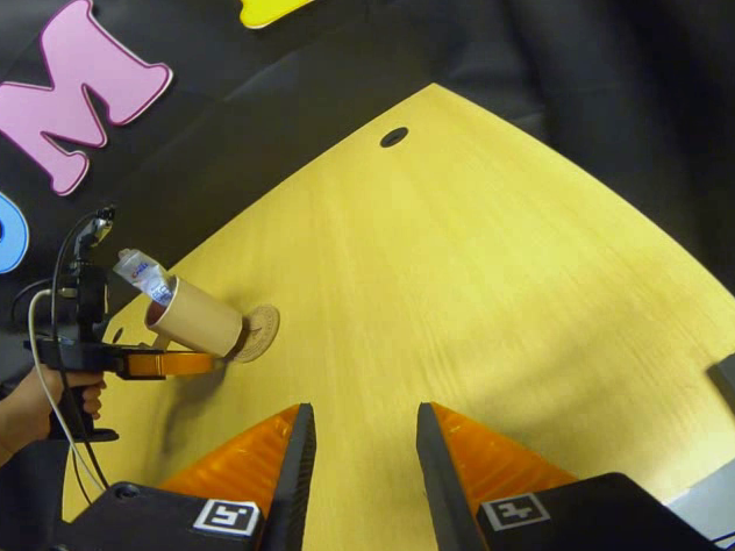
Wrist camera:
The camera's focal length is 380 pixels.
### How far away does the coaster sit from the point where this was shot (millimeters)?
454 mm

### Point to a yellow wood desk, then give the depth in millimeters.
<470, 285>, 319 mm

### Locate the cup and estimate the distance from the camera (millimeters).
<195, 319>, 392 mm

